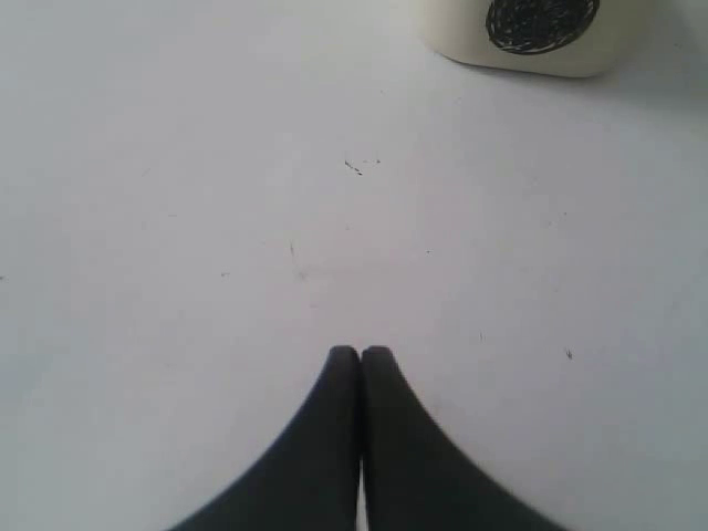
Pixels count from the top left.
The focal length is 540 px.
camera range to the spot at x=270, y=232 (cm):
27.9
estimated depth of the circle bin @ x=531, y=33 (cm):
36.1
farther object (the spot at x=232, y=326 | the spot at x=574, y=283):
spot at x=574, y=283
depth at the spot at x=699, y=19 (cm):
49.5
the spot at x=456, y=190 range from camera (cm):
31.6
